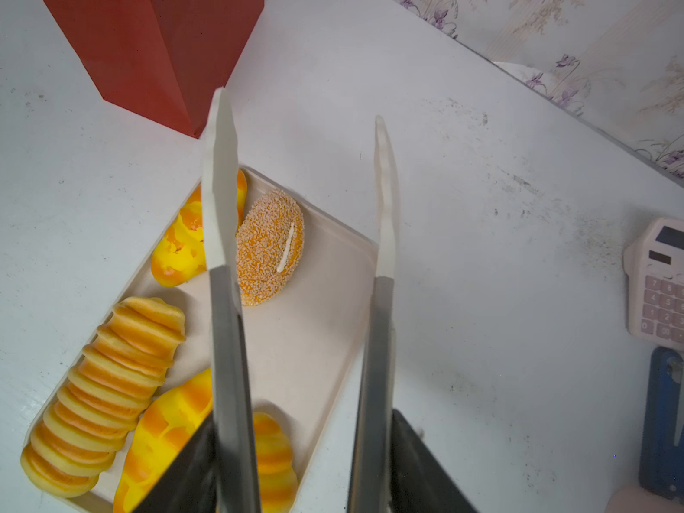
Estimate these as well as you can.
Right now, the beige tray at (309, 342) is 8.1 inches from the gripper tips.
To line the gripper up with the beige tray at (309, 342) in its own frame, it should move 0.3 inches to the right and 4.6 inches down.
